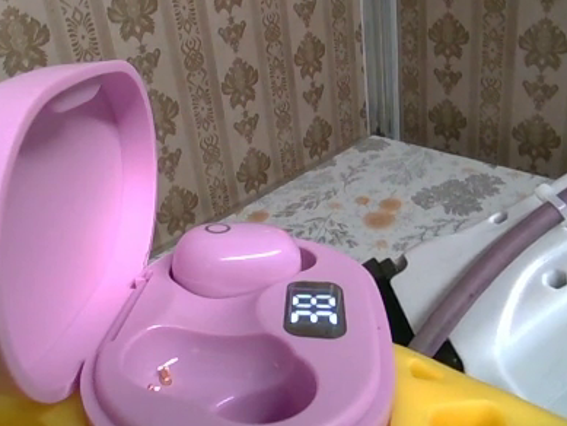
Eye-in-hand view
the lid at column 41, row 216 depth (from camera): 3 inches.
the lit display at column 314, row 308 z distance from camera: 3 inches.
farther object (the pink charging case at column 252, row 399 | the surface at column 381, row 45): The surface at column 381, row 45.
the surface at column 513, row 73/the surface at column 395, row 318 closer to camera: The surface at column 395, row 318.
closer to camera (the surface at column 564, row 247 vs the surface at column 178, row 43): The surface at column 564, row 247.
camera range to the surface at column 248, row 15: 30 inches.
camera-to-surface at column 385, row 121 distance: 39 inches.
